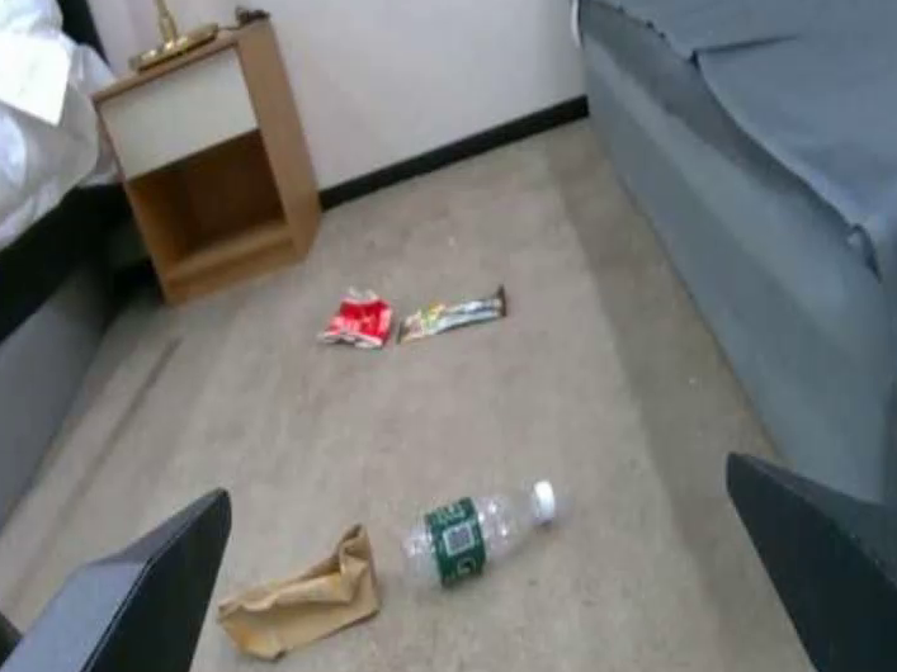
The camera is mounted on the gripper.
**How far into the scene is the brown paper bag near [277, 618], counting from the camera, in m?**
0.708 meters

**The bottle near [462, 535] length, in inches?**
7.0 inches

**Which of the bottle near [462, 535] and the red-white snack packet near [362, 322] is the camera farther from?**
the red-white snack packet

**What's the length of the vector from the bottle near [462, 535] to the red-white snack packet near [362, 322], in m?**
0.612 meters

